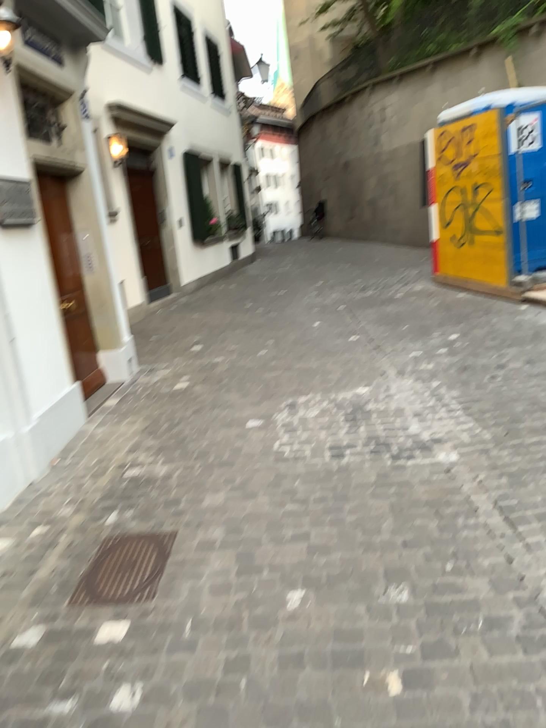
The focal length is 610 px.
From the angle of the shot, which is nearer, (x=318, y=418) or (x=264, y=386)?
(x=318, y=418)

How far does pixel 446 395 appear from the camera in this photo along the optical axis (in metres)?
4.43

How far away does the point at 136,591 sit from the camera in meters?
2.48

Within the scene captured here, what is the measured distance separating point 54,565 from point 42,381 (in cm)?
154

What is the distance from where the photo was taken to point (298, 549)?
2654 millimetres

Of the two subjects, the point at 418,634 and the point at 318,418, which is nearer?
the point at 418,634

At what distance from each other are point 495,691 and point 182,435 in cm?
266

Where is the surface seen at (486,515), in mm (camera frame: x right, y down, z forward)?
(978, 704, 2793)

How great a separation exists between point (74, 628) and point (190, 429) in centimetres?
199

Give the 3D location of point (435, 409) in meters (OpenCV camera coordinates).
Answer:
(1.11, 0.33, 4.18)

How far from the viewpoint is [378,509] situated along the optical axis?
2922 millimetres

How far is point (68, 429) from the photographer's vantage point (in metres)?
4.23

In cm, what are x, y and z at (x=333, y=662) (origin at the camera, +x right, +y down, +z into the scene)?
(19, 99, 199)

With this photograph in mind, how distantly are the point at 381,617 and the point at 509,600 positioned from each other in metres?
0.48

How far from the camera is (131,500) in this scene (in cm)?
325

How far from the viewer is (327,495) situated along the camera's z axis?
311 cm

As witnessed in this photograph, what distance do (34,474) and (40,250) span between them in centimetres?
144

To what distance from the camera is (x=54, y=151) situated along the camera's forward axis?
4660mm

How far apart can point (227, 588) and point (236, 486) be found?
89 centimetres

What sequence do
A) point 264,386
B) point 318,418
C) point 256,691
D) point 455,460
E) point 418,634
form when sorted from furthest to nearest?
point 264,386 > point 318,418 > point 455,460 > point 418,634 > point 256,691

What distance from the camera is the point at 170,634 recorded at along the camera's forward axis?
7.22 feet

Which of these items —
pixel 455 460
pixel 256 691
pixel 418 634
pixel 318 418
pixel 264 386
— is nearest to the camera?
pixel 256 691
